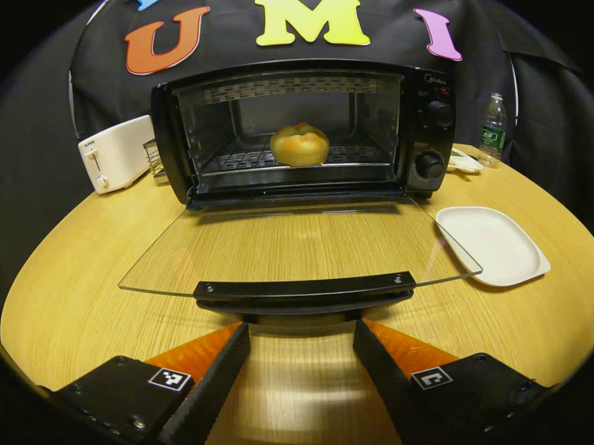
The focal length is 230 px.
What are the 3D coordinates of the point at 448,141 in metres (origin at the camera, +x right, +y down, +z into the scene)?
(0.165, -0.104, 0.197)

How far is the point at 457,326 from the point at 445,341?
0.058ft

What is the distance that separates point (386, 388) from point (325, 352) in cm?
6.0

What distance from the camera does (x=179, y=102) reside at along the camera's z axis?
0.616ft

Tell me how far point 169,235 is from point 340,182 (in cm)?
21.2

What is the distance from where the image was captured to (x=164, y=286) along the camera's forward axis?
0.593ft

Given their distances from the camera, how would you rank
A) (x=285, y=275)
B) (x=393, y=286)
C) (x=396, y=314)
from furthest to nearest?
(x=285, y=275), (x=396, y=314), (x=393, y=286)

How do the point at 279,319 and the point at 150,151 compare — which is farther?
the point at 150,151

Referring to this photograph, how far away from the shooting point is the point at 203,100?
0.781 ft

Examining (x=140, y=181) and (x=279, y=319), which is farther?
(x=140, y=181)

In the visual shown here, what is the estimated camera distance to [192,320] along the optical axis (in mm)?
151

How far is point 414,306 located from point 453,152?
1.445 feet

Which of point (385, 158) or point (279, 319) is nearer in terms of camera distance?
point (279, 319)

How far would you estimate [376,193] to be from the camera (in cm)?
24.0

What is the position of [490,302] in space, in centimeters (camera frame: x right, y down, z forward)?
(16.4, 7.7, 13.0)

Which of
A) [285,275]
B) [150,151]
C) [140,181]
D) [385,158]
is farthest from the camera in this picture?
[140,181]

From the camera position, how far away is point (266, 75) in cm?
17.9

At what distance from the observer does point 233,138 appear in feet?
1.230

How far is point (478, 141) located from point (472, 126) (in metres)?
0.075

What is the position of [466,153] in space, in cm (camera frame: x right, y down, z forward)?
(43.9, -20.9, 45.1)

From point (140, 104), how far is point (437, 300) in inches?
31.69

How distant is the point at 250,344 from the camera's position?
13.1 centimetres

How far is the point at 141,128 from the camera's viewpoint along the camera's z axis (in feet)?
1.309
